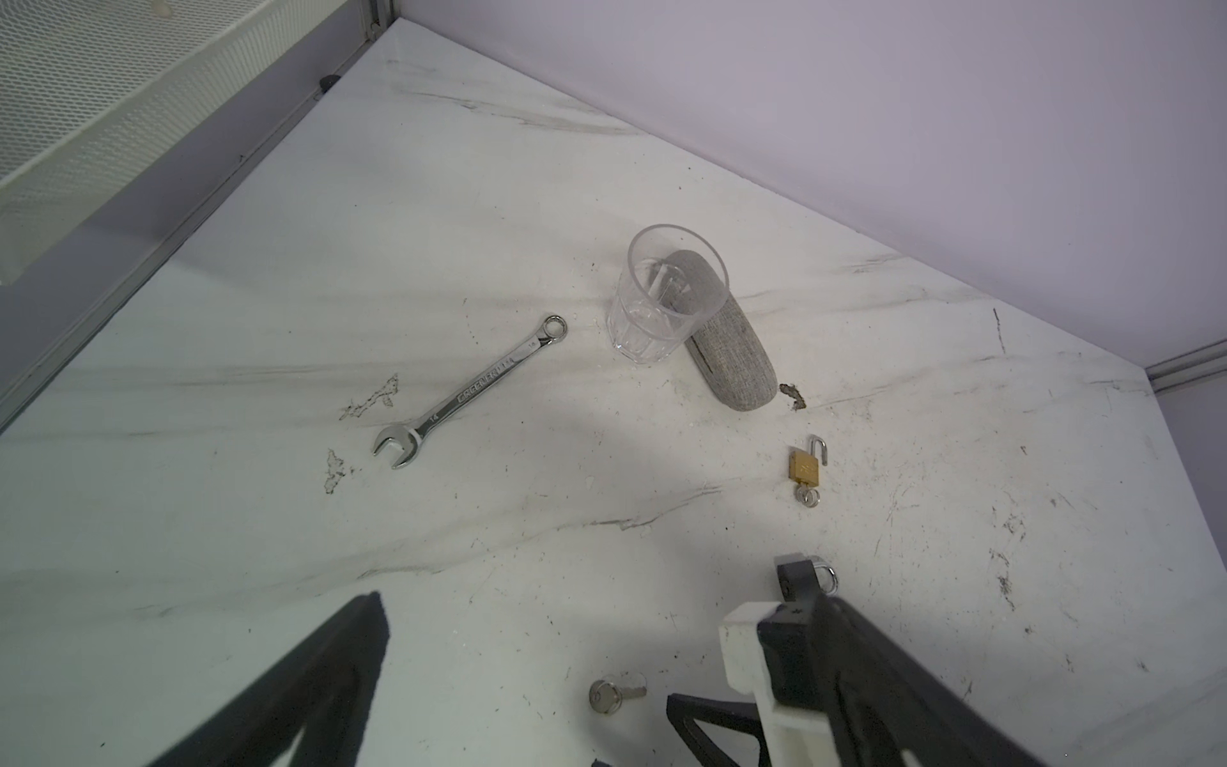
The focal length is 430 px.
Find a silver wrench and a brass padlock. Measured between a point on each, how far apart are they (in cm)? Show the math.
Silver wrench: pixel (406, 433), depth ≈ 31.2 cm
Brass padlock: pixel (802, 461), depth ≈ 38.8 cm
Difference in the image plane ≈ 32.3 cm
Depth difference = 38.8 - 31.2 = 7.6 cm
Total distance = sqrt(difference in the image plane^2 + depth difference^2) = sqrt(32.3^2 + 7.6^2) = 33.2 cm
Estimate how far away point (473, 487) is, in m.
0.312
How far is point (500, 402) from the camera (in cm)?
34.4
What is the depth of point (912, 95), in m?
0.463
